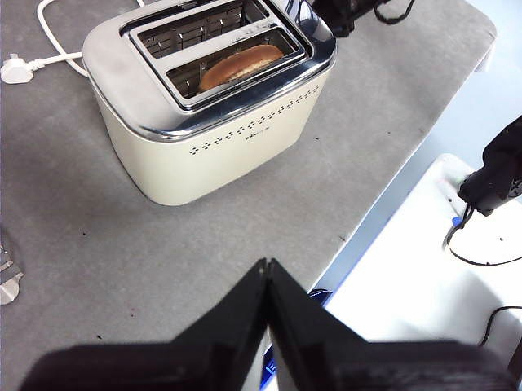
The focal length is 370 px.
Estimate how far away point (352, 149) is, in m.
0.579
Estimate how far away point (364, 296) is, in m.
0.489
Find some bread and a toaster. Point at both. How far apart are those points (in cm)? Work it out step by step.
Bread: pixel (247, 61), depth: about 37.1 cm
Toaster: pixel (183, 140), depth: about 33.3 cm
Offset in the image plane: about 10.1 cm
Depth offset = 37.1 - 33.3 = 3.8 cm
Distance = sqrt(offset in the image plane^2 + depth offset^2) = sqrt(10.1^2 + 3.8^2) = 10.8 cm
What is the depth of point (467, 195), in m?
0.567
